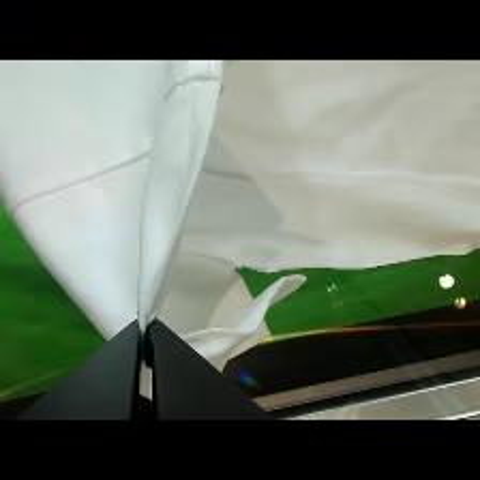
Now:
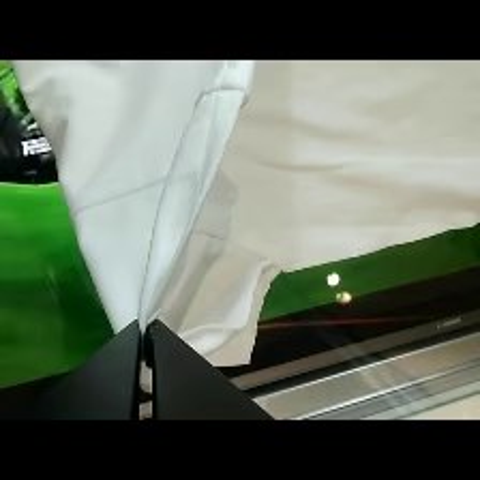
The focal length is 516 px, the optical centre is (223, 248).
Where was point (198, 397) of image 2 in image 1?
on the gripper
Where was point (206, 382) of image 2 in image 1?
on the gripper
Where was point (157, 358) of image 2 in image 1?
on the gripper
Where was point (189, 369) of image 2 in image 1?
on the gripper
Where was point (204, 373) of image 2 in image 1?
on the gripper
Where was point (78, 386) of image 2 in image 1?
on the gripper
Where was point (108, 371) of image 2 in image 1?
on the gripper
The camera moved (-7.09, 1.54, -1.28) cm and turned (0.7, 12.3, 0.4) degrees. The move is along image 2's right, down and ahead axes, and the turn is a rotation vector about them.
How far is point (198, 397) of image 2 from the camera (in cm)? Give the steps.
In image 1: it moves with the camera, so can't triangulate
Estimated depth ≈ 10.8 cm
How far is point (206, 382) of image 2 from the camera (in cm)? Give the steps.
In image 1: it moves with the camera, so can't triangulate
Estimated depth ≈ 11.5 cm
